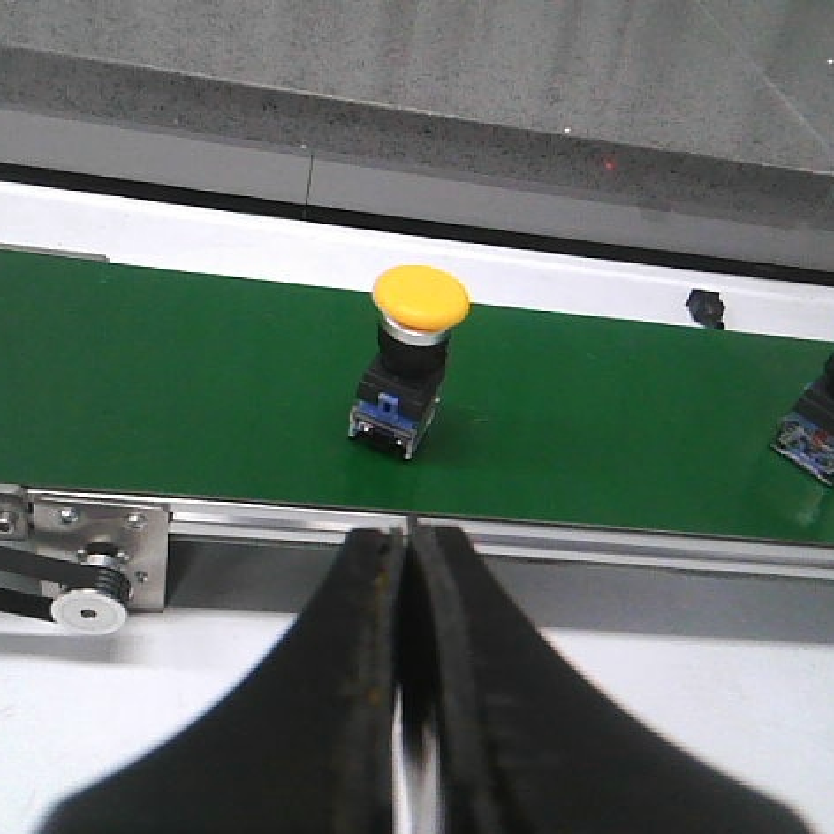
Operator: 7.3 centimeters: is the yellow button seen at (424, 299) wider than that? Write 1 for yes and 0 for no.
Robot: 0
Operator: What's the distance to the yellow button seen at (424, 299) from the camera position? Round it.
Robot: 33 centimeters
